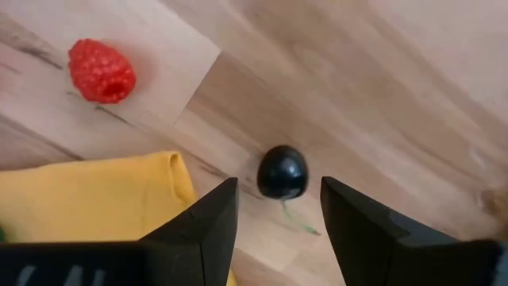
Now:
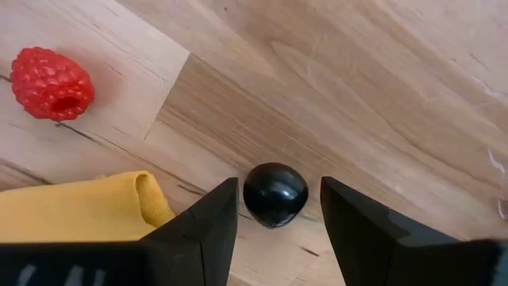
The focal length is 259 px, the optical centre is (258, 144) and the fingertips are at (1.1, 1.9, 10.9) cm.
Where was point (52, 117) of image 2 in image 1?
[101, 100]
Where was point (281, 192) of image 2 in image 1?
[290, 172]
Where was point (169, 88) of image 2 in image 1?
[200, 80]
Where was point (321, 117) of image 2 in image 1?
[329, 111]
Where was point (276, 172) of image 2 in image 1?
[285, 155]
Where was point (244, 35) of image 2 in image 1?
[269, 38]
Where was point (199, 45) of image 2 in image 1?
[230, 44]
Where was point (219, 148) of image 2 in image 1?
[238, 134]
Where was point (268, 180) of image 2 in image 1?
[278, 162]
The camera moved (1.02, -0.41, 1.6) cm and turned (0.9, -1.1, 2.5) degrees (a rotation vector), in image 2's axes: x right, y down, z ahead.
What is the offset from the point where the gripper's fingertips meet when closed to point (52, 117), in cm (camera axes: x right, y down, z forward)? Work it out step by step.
Same point in image 1: (101, 100)
Lens distortion: small
Corrected for the turn = (101, 100) rotated by (-0.9, 1.1, -2.5) degrees = (106, 111)
Disparity in x = 106 - 52 = 54 px
Pixels from centre = 106 - 258 = -152 px
Depth = (focal length * move right - pixels from centre * move ahead) / disparity = (259 * 1.02 - (-152) * 1.6) / 54 = (264.18 - (-243.2)) / 54 = 507.38 / 54 = 9.4 cm
Right of the camera = (x - centre x) * depth / focal length = (52 - 258) * 9.4 / 259 = -7.5 cm
Down from the camera = (y - centre y) * depth / focal length = (117 - 144) * 9.4 / 259 = -1.0 cm
Offset = (right, down, depth) - fingertips = (-7.5, -1.0, 9.4) - (1.1, 1.9, 10.9) = (-8.6, -2.9, -1.5) cm
Between the fingers? no
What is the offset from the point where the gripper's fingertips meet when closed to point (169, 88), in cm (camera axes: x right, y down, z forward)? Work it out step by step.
Same point in image 1: (200, 80)
Lens distortion: small
Corrected for the turn = (200, 80) rotated by (-0.9, 1.1, -2.5) degrees = (203, 87)
Disparity in x = 203 - 169 = 34 px
Pixels from centre = 203 - 258 = -55 px
Depth = (focal length * move right - pixels from centre * move ahead) / disparity = (259 * 1.02 - (-55) * 1.6) / 34 = (264.18 - (-88)) / 34 = 352.18 / 34 = 10.4 cm
Right of the camera = (x - centre x) * depth / focal length = (169 - 258) * 10.4 / 259 = -3.6 cm
Down from the camera = (y - centre y) * depth / focal length = (88 - 144) * 10.4 / 259 = -2.2 cm
Offset = (right, down, depth) - fingertips = (-3.6, -2.2, 10.4) - (1.1, 1.9, 10.9) = (-4.7, -4.1, -0.5) cm
Between the fingers? no
